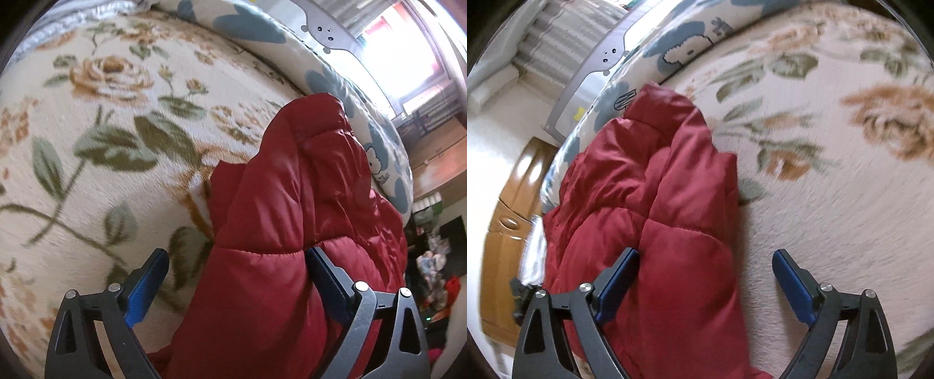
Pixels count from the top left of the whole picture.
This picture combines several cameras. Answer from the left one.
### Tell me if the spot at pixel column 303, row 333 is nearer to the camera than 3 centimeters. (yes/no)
No.

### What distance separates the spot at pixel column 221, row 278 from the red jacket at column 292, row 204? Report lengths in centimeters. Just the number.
6.0

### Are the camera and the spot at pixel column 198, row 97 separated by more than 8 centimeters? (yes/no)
Yes.

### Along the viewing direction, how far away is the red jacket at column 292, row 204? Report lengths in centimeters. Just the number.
10.8

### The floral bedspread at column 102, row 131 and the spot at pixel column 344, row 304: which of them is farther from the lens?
floral bedspread at column 102, row 131

